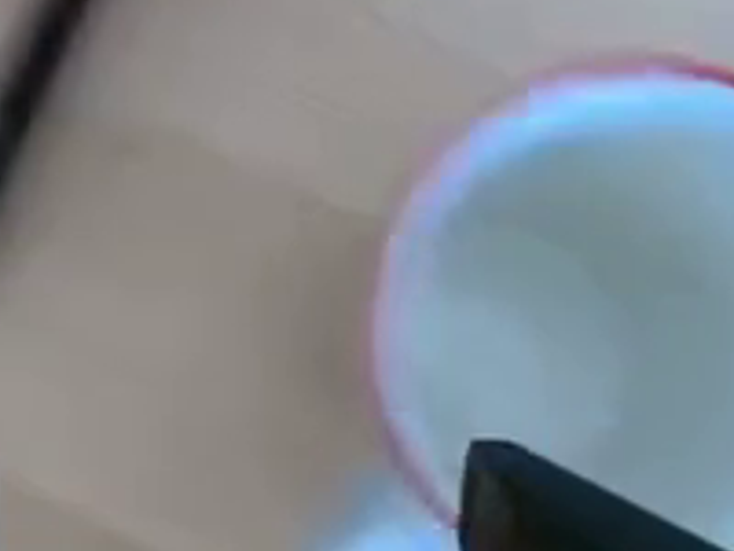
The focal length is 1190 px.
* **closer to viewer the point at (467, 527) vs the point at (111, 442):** the point at (467, 527)
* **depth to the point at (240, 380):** 0.285 meters
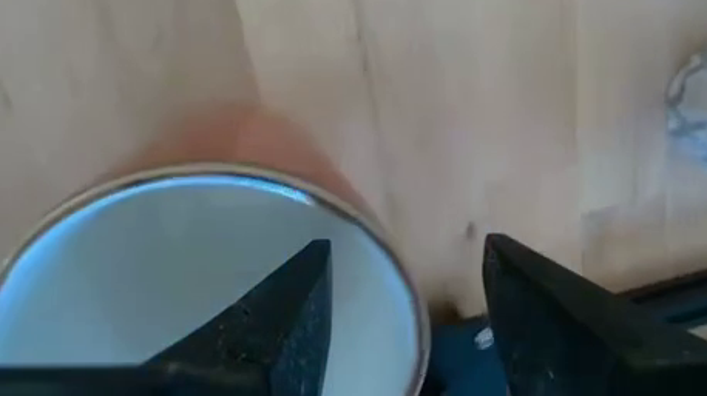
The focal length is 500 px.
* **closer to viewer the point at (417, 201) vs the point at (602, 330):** the point at (602, 330)
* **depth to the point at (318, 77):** 0.206 meters
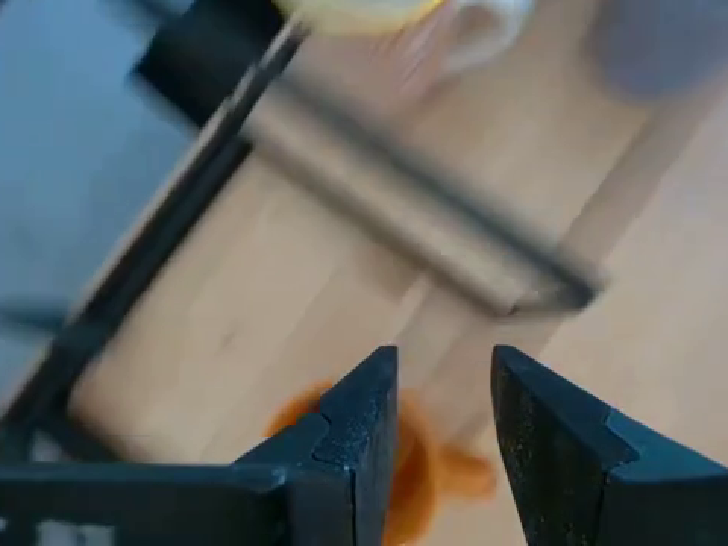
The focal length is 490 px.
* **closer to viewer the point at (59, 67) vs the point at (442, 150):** the point at (442, 150)
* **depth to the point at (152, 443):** 0.332 meters
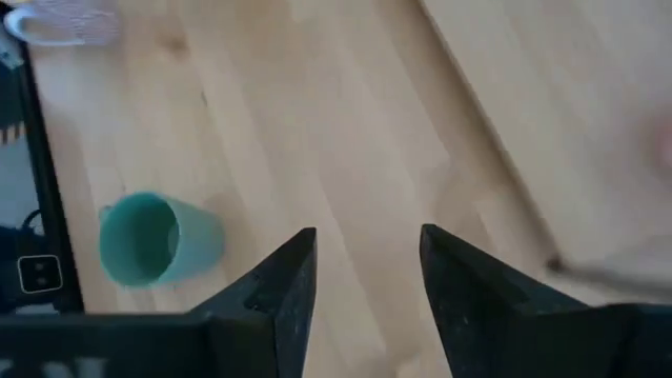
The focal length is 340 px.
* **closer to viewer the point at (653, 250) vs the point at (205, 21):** the point at (653, 250)
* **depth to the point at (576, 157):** 0.302 meters
